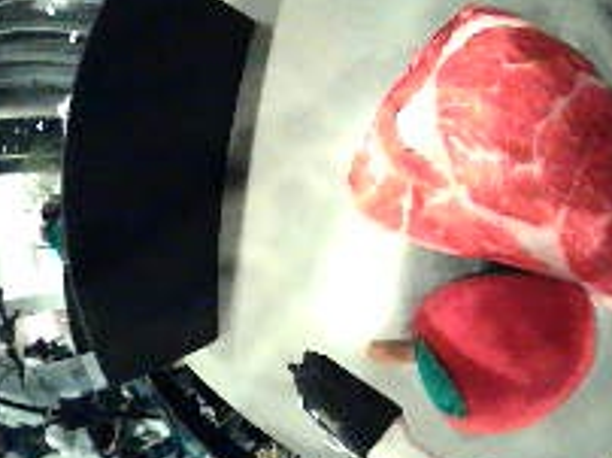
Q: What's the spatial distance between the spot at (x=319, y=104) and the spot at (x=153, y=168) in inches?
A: 5.2
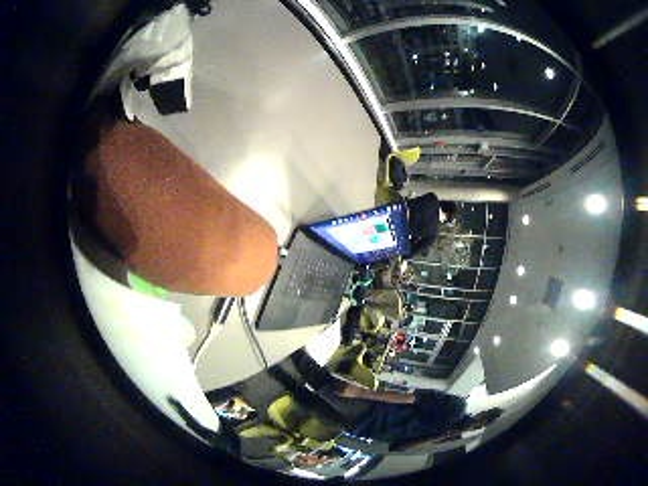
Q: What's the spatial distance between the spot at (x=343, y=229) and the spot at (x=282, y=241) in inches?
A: 5.4
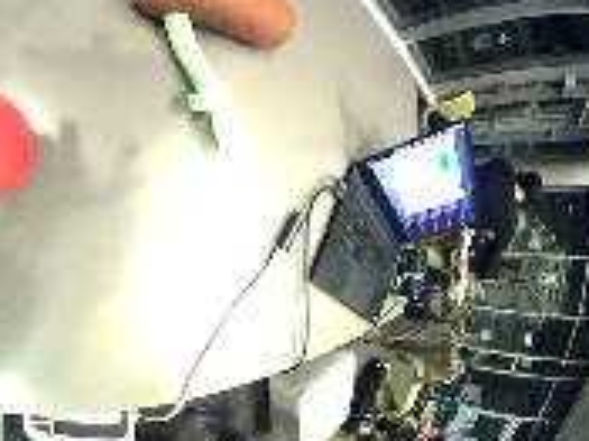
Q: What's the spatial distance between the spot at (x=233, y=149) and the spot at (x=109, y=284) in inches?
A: 7.9
